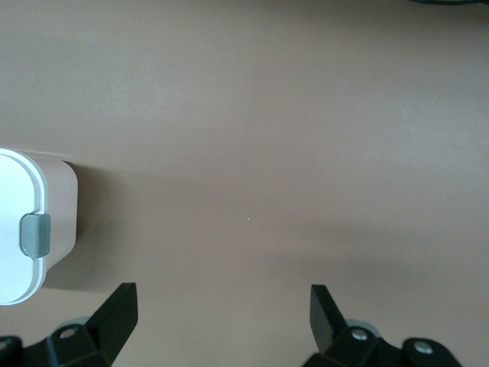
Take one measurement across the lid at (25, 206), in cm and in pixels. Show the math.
Actual span ~ 22.1 cm
Endpoints: (25, 155), (25, 300)
Span in pixels = 300 - 155 = 145 px
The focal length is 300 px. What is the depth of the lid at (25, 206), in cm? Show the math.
Distance = focal length * actual span / span in pixels = 300 * 22.1 / 145 = 45.7 cm
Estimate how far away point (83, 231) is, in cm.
58.7
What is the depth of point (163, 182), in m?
0.575
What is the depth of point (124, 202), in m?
0.580
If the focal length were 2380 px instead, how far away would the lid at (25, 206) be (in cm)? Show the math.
Distance = focal length * actual span / span in pixels = 2380 * 22.1 / 145 = 362.7 cm
